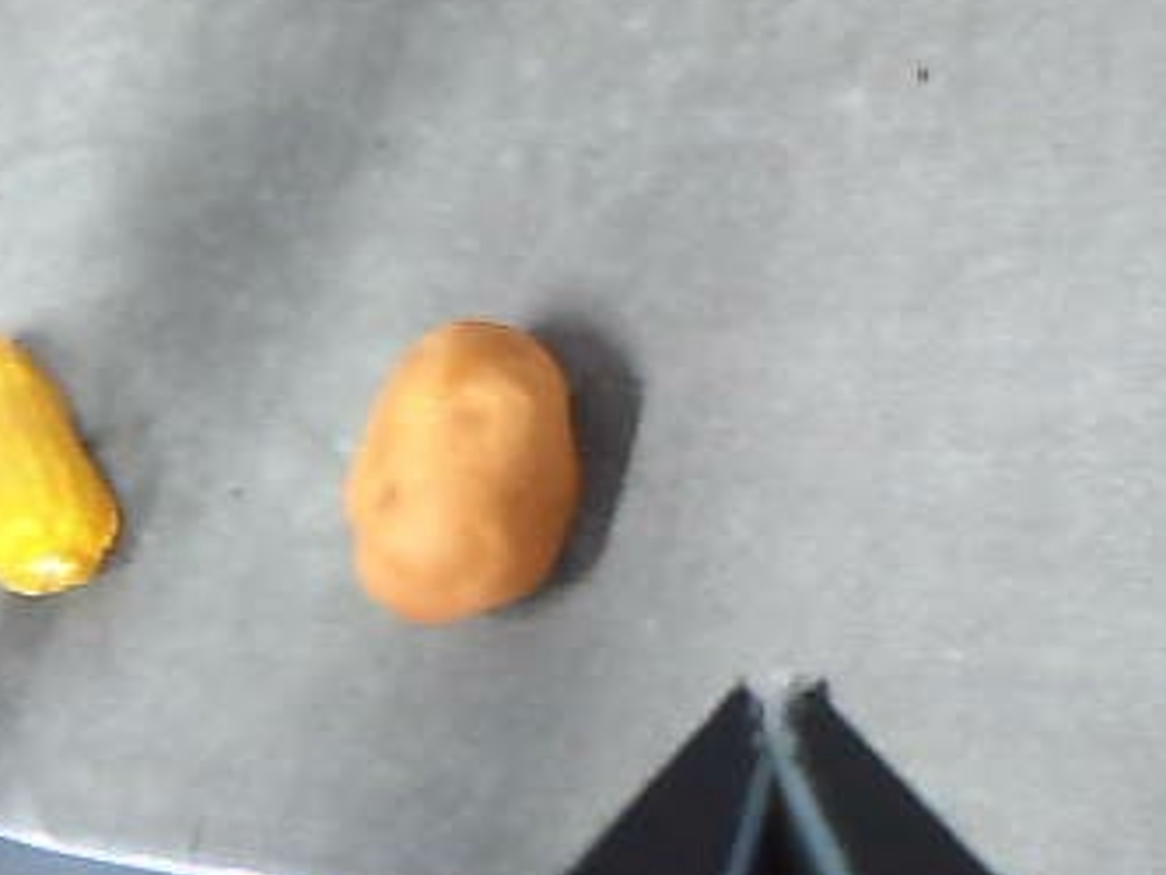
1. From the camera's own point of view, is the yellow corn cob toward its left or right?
left
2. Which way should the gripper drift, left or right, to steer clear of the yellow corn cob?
right
